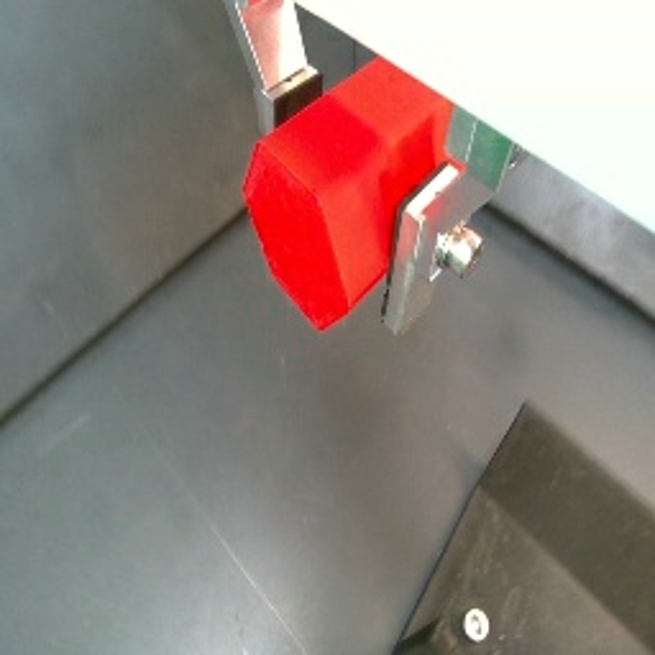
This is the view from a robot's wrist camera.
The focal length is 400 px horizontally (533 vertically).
Could you check which is nearer to the camera, pixel 165,367 or pixel 223,185?
Pixel 165,367.

Pixel 272,482 from pixel 223,116, distance (cm)?
Roughly 18.9 centimetres.

depth check: pixel 223,116 vs pixel 272,482, which is farther
Pixel 223,116.

Estimate the real-world distance between pixel 223,185 and pixel 533,617. [cm]
Roughly 25.9 centimetres.

Depth to pixel 410,108, please. [cm]
Roughly 12.5 centimetres.

Camera distance of pixel 436,236 (cm)?
Roughly 10.9 centimetres.

